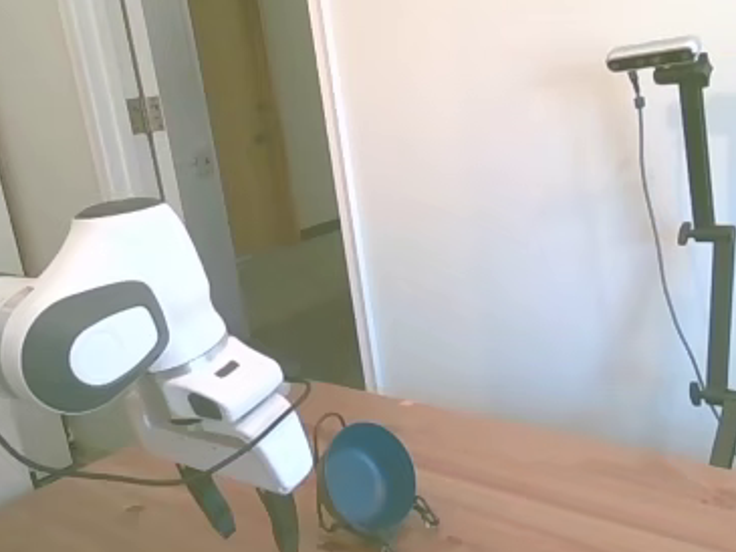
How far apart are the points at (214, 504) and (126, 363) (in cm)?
24.7
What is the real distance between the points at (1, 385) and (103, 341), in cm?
8.8
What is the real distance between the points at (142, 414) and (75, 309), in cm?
21.3
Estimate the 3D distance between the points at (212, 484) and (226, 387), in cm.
17.8
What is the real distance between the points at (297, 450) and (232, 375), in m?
0.081
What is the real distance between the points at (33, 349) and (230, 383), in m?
0.152
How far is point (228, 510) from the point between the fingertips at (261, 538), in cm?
4.5
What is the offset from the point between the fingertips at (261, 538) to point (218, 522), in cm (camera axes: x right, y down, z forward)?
-4.3, -1.2, 1.0
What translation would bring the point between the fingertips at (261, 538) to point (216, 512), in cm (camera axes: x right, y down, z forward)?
-4.4, -2.3, 0.7
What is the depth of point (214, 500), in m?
0.764
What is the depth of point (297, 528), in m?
0.725
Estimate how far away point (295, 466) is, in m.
0.649
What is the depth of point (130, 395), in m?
0.733
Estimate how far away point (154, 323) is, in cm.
59.0
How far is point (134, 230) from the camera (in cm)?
59.4
